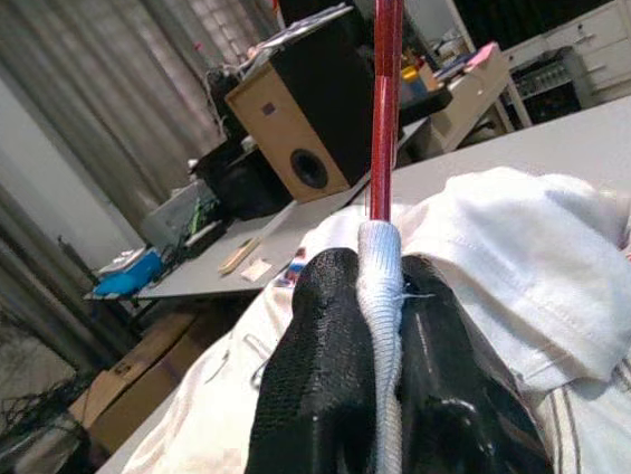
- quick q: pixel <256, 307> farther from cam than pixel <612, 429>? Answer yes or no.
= Yes.
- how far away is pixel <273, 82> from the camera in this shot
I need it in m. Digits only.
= 1.000
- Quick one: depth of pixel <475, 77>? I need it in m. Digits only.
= 1.349
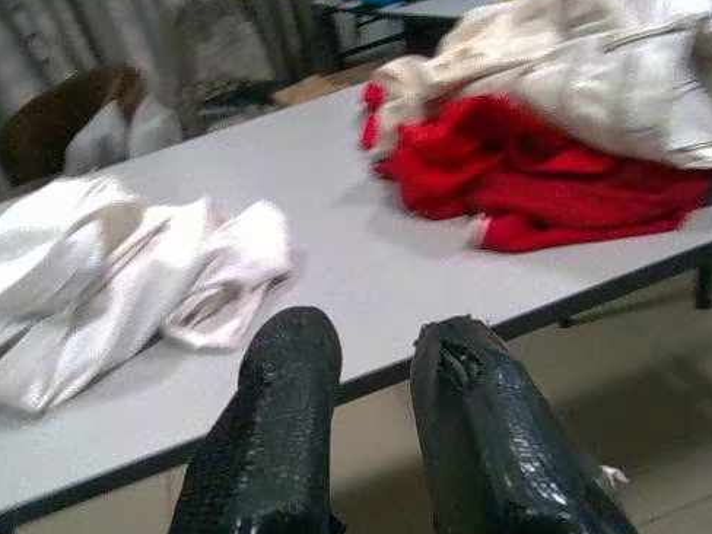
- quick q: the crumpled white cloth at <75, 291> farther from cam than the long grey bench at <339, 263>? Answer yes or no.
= No.
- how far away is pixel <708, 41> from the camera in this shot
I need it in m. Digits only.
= 0.418
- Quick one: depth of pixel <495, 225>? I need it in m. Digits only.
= 0.426
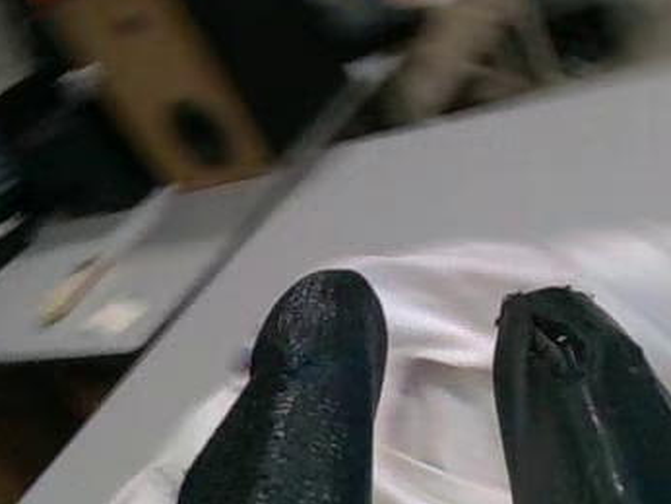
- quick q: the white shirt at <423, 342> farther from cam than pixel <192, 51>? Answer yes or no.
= No.
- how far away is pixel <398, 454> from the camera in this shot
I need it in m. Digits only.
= 0.301
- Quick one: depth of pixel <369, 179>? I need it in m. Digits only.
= 0.905
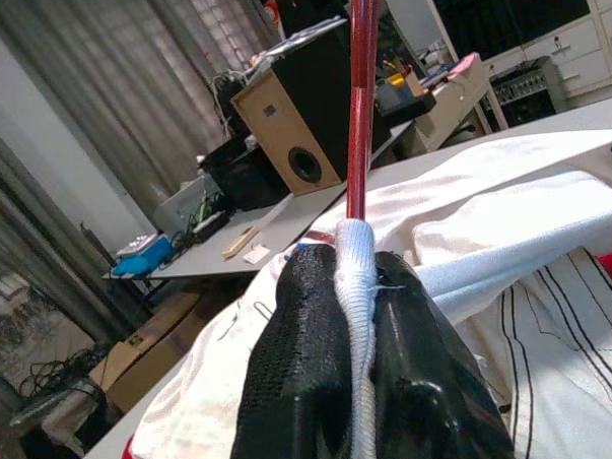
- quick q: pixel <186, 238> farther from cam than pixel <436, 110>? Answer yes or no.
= Yes.
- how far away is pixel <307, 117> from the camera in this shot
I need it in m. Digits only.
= 1.029
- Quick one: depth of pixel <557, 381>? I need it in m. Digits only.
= 0.195
